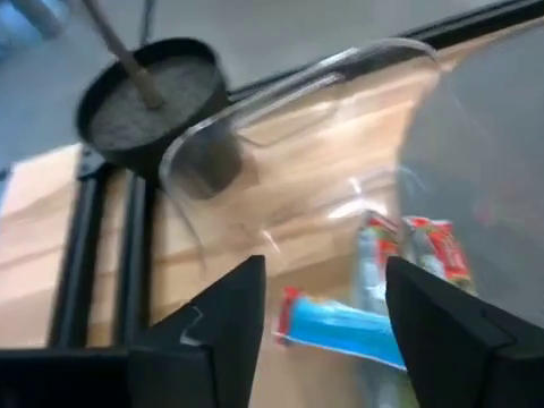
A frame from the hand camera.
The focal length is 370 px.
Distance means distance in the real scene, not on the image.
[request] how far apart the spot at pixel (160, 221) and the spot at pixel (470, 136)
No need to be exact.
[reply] 28 cm.
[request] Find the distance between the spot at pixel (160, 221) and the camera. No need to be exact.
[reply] 34 cm.
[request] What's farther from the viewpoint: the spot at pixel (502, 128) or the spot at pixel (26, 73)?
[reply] The spot at pixel (26, 73).
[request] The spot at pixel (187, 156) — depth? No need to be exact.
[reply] 27 cm.
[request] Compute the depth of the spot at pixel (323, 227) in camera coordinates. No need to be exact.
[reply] 29 cm.
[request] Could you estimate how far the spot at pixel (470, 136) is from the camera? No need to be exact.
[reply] 29 cm.
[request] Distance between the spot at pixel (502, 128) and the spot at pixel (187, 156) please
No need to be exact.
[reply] 25 cm.
